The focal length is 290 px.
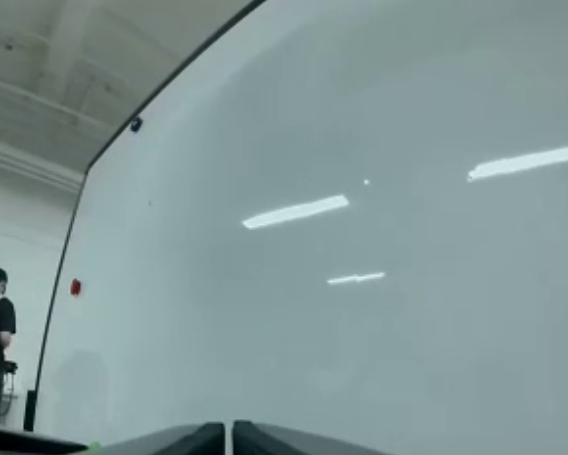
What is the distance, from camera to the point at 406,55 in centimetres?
18.4

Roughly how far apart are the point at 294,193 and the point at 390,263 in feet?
0.27

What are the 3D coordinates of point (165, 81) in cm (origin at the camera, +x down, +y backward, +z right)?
(-25.2, -45.7, -18.9)

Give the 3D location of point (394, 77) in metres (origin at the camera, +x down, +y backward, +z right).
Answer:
(-0.096, -0.184, 0.072)

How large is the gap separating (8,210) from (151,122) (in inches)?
118.87

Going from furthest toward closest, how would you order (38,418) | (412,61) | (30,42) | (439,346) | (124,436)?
(30,42) > (38,418) > (124,436) > (412,61) > (439,346)

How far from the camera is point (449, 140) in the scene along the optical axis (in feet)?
0.49

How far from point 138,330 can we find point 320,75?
0.28m

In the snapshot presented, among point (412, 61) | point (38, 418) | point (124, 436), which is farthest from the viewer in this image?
point (38, 418)

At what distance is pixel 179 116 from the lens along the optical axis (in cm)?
37.1

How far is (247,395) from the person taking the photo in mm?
158

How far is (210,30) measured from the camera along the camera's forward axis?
2.27 meters

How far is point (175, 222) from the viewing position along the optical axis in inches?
10.97

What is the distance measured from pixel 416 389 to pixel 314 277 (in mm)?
77

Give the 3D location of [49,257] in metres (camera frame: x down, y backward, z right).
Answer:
(0.239, -2.371, -2.314)

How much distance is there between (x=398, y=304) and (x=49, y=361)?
60.4cm

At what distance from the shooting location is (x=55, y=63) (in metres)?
2.13

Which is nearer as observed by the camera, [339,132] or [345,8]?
[339,132]

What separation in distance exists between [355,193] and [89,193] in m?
0.60

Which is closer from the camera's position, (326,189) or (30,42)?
(326,189)

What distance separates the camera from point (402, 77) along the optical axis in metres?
0.18

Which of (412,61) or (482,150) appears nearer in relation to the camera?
(482,150)

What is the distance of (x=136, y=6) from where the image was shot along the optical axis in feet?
6.52
